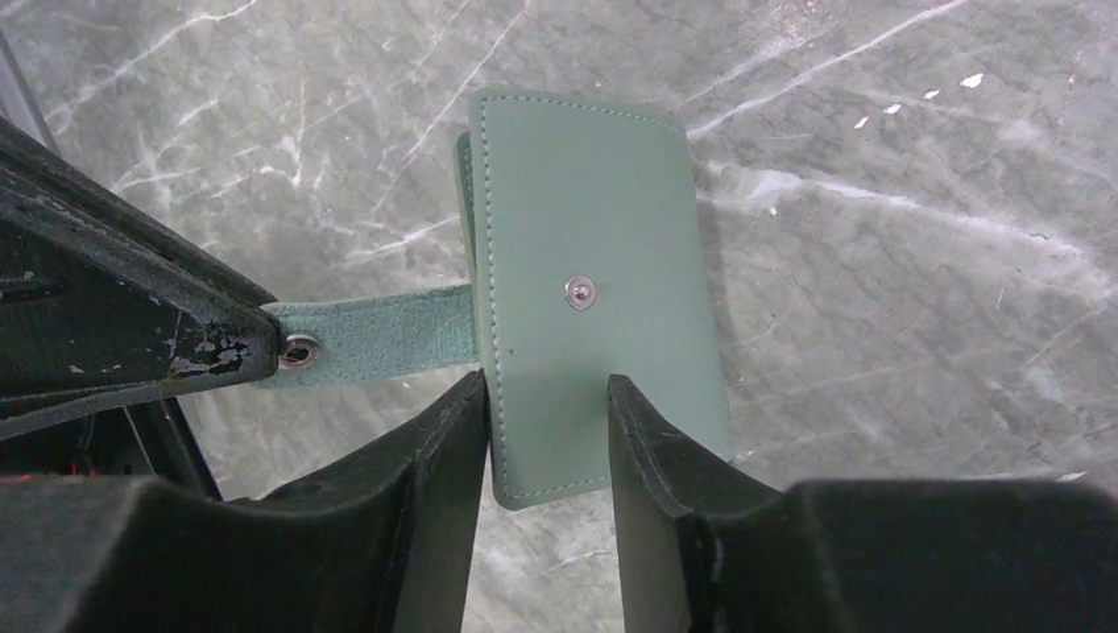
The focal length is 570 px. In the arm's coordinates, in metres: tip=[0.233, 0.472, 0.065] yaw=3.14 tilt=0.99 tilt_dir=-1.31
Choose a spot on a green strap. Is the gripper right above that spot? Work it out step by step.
Green strap: pixel (397, 335)
Where the gripper would land: (547, 385)
Error right in the picture ≈ -0.025 m
Error up in the picture ≈ 0.012 m
Picture right, in the arm's axes = (cos(yaw), sin(yaw)) = (cos(3.14), sin(3.14)) = (-1.000, 0.002)
Picture up, in the arm's axes = (-sin(yaw), cos(yaw)) = (-0.002, -1.000)
Move = error right × picture right + error up × picture up = -0.025 × (-1.000, 0.002) + 0.012 × (-0.002, -1.000) = (0.025, -0.012) m
Goal = tip + move = (0.233, 0.472) + (0.025, -0.012) = (0.258, 0.460) m
Distance to move = √(0.025² + (-0.012)²) = 0.028 m
Lined up (within 0.02 m)? 0.028 ≥ 0.02, so no
